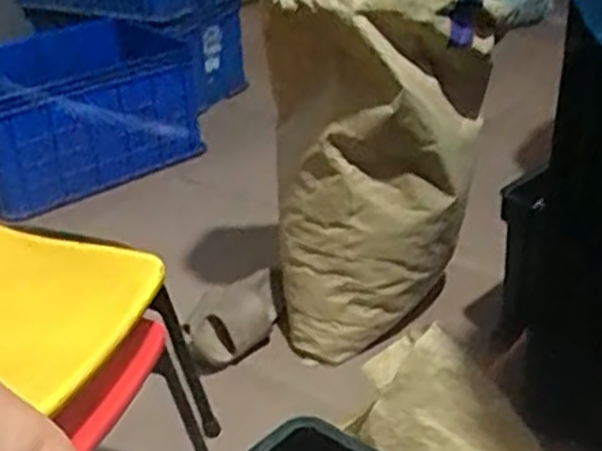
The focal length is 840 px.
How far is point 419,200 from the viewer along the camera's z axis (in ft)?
4.72

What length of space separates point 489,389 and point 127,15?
1.89 metres

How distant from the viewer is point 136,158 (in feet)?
8.62

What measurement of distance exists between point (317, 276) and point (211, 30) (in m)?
1.40

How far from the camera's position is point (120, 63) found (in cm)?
266.7

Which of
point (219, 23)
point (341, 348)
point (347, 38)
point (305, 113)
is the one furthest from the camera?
point (219, 23)

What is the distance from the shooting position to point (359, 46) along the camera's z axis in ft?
3.92

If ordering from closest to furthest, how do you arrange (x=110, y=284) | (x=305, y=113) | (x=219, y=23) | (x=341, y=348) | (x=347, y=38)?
(x=110, y=284)
(x=347, y=38)
(x=305, y=113)
(x=341, y=348)
(x=219, y=23)

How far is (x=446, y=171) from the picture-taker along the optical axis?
142.8 centimetres

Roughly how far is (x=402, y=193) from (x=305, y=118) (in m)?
0.21

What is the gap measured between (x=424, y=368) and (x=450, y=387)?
0.158 feet

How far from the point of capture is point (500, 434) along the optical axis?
3.509ft

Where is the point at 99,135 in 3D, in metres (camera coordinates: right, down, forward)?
(-0.627, -0.281, 2.664)

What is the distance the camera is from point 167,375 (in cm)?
122.5

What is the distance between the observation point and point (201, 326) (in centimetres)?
152.4

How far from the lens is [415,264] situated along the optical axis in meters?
1.52

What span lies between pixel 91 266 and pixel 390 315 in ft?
2.04

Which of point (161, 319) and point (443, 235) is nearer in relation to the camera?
point (161, 319)

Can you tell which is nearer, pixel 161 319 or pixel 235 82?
pixel 161 319

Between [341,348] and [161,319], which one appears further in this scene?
[341,348]

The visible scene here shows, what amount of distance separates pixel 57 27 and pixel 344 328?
5.711 ft

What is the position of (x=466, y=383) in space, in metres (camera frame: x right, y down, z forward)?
(0.221, 0.211, 1.095)

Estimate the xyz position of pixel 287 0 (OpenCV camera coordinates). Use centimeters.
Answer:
(-1.9, -32.4, 122.7)
